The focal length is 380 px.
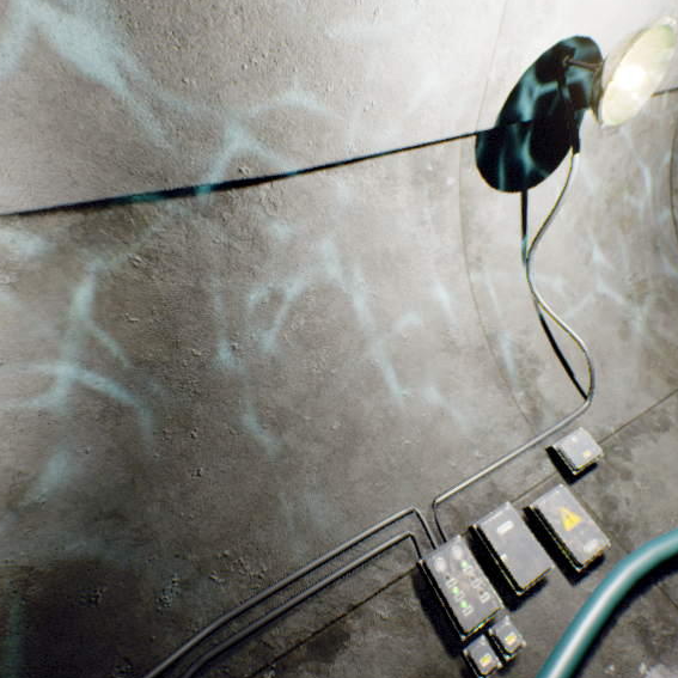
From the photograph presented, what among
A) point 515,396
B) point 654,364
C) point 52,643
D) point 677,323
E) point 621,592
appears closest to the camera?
point 52,643

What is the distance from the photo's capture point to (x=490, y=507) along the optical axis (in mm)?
2502

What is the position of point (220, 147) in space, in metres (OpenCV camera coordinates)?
(-0.52, -0.84, 1.67)

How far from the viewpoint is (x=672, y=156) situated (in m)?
3.44

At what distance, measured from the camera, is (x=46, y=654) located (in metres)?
1.74

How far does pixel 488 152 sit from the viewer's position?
2.54m

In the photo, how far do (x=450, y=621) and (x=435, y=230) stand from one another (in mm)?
2324

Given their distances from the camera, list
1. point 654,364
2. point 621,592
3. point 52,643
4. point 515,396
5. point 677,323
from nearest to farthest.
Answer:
point 52,643, point 621,592, point 515,396, point 654,364, point 677,323

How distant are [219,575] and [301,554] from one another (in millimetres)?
444

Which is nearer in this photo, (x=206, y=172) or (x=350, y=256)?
(x=206, y=172)

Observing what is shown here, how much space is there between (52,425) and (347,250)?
179 centimetres

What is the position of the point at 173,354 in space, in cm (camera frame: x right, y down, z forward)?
(-88, 8, 206)

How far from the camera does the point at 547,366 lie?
2.98 m

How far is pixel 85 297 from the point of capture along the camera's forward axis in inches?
71.6

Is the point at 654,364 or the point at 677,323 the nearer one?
the point at 654,364

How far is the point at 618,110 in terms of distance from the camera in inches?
81.9

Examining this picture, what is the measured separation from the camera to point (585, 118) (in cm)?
280

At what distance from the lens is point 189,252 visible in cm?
196

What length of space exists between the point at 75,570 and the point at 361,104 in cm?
262

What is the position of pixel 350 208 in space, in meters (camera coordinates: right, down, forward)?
(0.07, -0.78, 2.27)

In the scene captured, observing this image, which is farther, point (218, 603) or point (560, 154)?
point (560, 154)

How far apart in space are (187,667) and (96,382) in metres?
1.45

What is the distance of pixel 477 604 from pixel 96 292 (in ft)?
8.30
